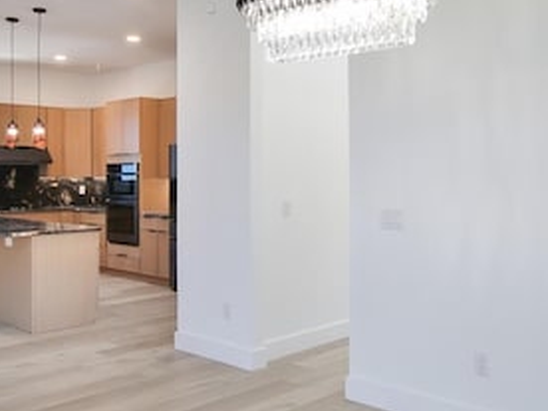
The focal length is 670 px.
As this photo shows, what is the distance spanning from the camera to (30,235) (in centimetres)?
602

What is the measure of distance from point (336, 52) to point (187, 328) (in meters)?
3.40

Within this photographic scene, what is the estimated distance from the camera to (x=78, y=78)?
10465 mm

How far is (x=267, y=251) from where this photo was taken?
4.94 meters

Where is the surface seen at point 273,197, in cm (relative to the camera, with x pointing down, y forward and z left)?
(-6, 497, 0)

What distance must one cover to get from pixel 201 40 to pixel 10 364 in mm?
2786

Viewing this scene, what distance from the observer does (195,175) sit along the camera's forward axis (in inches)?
207

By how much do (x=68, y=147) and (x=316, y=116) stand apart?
5.76 m

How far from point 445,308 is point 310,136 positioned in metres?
2.01

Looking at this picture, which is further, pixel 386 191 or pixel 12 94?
pixel 12 94

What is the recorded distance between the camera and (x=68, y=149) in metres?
9.98

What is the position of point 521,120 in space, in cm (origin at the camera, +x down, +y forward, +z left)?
(-44, 337, -127)

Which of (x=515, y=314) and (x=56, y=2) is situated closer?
(x=515, y=314)

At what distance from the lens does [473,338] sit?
3608 mm

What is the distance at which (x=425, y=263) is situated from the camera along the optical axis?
379 cm

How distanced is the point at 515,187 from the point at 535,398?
3.48 ft

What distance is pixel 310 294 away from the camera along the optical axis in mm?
5368

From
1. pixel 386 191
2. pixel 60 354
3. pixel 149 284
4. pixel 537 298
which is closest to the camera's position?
pixel 537 298

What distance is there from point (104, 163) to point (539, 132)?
777 centimetres

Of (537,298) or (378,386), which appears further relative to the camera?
(378,386)

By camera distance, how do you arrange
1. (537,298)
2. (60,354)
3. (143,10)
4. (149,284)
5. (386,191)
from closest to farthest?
(537,298) < (386,191) < (60,354) < (143,10) < (149,284)

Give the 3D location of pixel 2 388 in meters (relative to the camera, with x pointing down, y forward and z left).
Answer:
(1.18, 4.53, 1.76)

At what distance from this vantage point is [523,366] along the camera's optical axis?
11.2 feet
